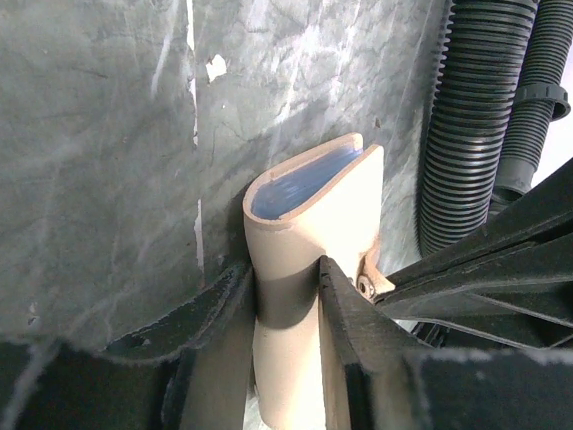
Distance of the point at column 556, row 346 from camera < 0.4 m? Yep
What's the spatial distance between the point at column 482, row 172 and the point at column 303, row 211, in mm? About 188 mm
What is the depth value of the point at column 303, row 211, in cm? About 12.4 cm
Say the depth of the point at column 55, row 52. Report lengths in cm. About 8.5 cm
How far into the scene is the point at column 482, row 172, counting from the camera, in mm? About 267 mm
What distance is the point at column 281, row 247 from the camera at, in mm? About 126 mm
